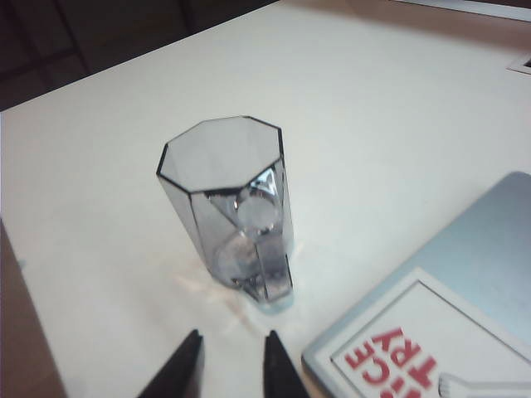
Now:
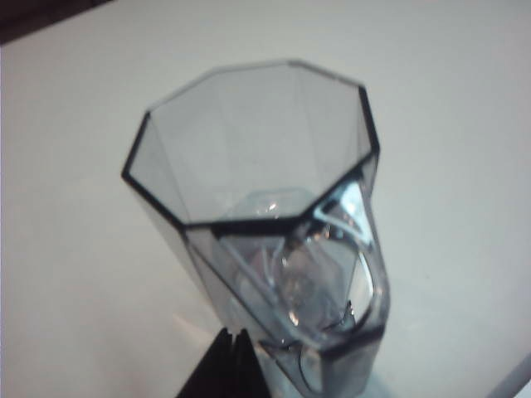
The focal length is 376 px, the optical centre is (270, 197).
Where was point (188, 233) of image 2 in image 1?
[192, 196]
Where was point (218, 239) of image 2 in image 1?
[207, 198]
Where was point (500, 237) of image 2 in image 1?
[384, 219]
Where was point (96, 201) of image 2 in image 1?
[117, 210]
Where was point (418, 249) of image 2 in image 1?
[334, 228]
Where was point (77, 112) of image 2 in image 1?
[95, 150]
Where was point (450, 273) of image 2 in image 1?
[351, 240]
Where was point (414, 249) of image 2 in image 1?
[331, 228]
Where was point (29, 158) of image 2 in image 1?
[61, 184]
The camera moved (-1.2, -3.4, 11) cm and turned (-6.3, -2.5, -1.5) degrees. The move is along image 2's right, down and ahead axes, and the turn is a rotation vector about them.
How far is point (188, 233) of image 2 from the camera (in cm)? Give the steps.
In image 1: (192, 196)
Lens distortion: small
Without the rotation = (192, 196) rotated by (6.3, 2.5, 1.5) degrees = (209, 153)
Parallax in y = 153 − 233 = -80 px
Pixels from centre = 153 − 197 = -44 px
Depth = (focal length × move down − pixels from centre × move ahead) / parallax = (376 × (-3.4) − (-44) × 11) / (-80) = (-1278.4 − (-484)) / (-80) = -794.4 / (-80) = 9.9 cm
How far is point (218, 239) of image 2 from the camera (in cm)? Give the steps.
In image 1: (207, 198)
Lens distortion: small
Without the rotation = (207, 198) rotated by (6.3, 2.5, 1.5) degrees = (224, 155)
Parallax in y = 155 − 239 = -84 px
Pixels from centre = 155 − 197 = -42 px
Depth = (focal length × move down − pixels from centre × move ahead) / parallax = (376 × (-3.4) − (-42) × 11) / (-84) = (-1278.4 − (-462)) / (-84) = -816.4 / (-84) = 9.7 cm
